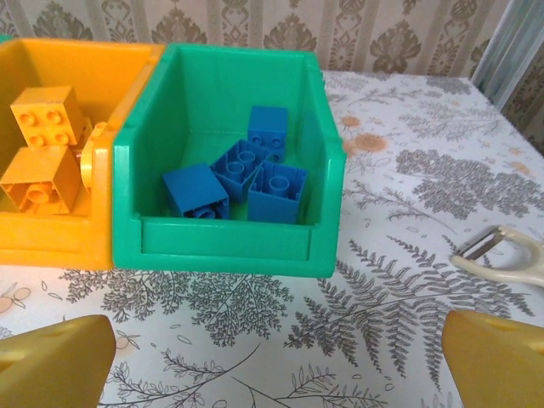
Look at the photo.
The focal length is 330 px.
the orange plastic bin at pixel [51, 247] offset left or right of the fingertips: Left: 120 mm
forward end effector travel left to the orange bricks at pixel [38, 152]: 154 mm
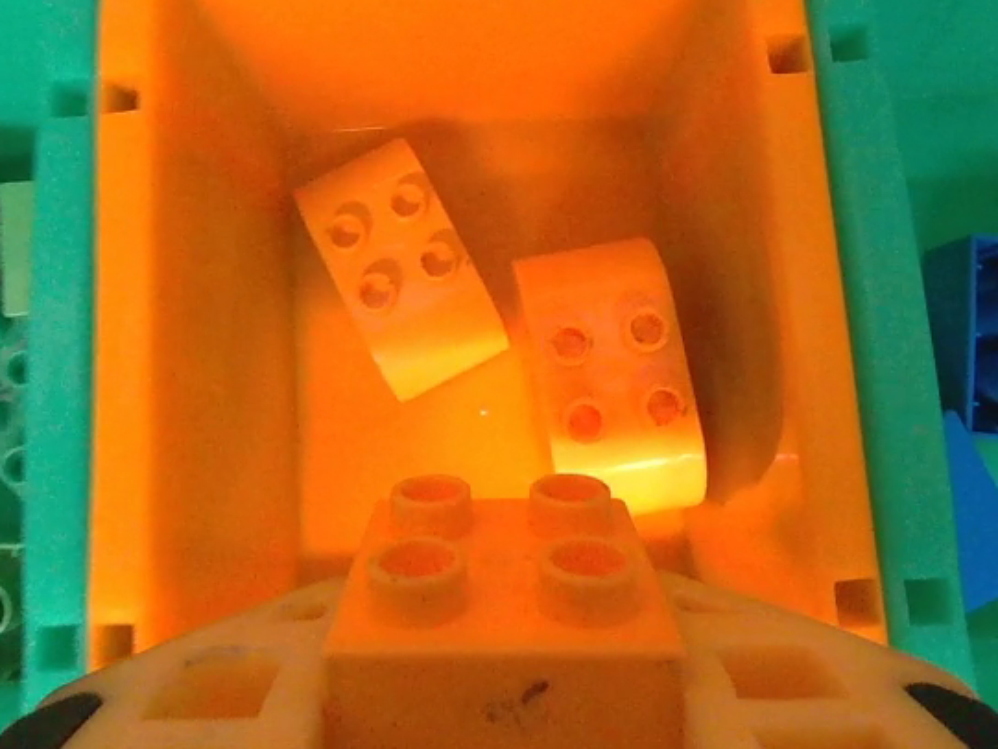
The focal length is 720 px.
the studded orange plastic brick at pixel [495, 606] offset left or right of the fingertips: Left: 1 mm
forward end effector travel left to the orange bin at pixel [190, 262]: 54 mm
